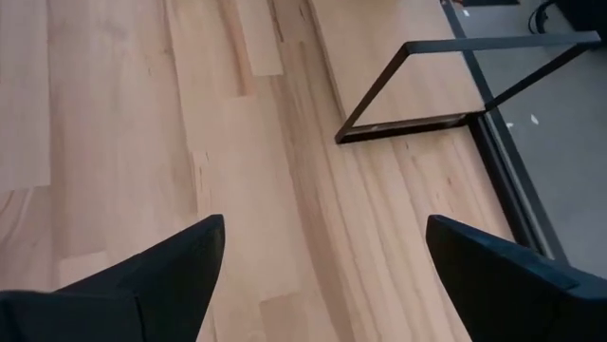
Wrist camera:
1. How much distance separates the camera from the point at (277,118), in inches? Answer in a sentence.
The point at (277,118) is at a depth of 15.4 inches.
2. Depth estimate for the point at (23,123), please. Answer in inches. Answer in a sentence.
The estimated depth of the point at (23,123) from the camera is 13.0 inches.
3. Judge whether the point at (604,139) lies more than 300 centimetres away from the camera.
no
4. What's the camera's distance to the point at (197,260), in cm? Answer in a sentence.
Along the camera's viewing axis, the point at (197,260) is 8.3 centimetres out.
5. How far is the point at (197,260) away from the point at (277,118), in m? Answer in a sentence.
The distance separating the point at (197,260) and the point at (277,118) is roughly 0.322 metres.
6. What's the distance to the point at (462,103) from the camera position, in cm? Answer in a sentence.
The depth of the point at (462,103) is 40.1 centimetres.
